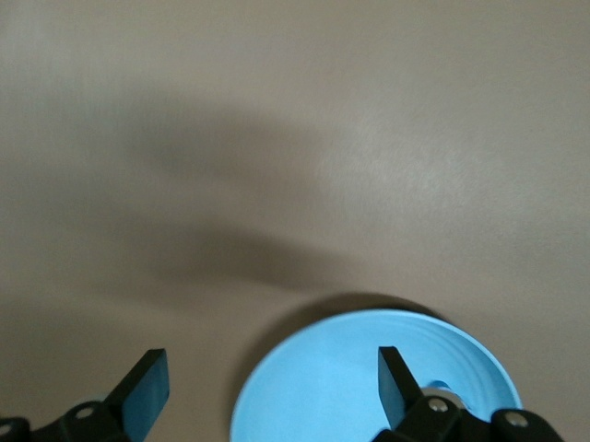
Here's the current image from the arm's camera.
**Question:** What is the distance between the blue plate at (369, 387) and the point at (499, 342), measured point to point (millimetres)? A rough figure will do.
**Answer:** Roughly 98mm.

**Question:** What is the distance between the point at (245, 236) and the point at (502, 55), measured point to point (millimetres)? A rough figure will do.
**Answer:** Roughly 198mm.

**Question:** What is the distance between the point at (240, 418) and the point at (564, 259), measured point to point (millimetres)? A rough figure will do.
**Answer:** Roughly 247mm.

**Question:** What is the distance between the point at (400, 296) and the point at (89, 64), measured point to point (millimetres)? A rough figure will do.
**Answer:** Roughly 252mm.

**Question:** For this image, determine the depth of the blue plate at (369, 387). In millimetres, please. A rough figure will do.
**Answer:** Its depth is about 254mm.

**Question:** Is the point at (499, 342) at less than 100mm from the camera?
**Answer:** Nope

**Question:** Check whether the distance from the camera to the point at (564, 259) is below 600mm.
**Answer:** Yep

